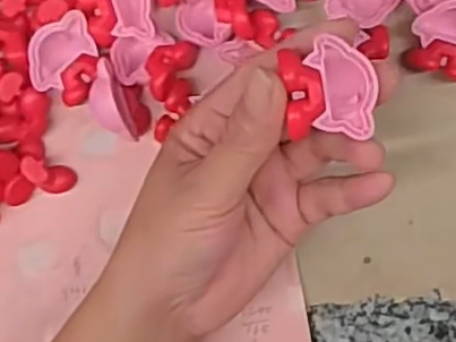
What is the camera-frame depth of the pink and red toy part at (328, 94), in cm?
25.2
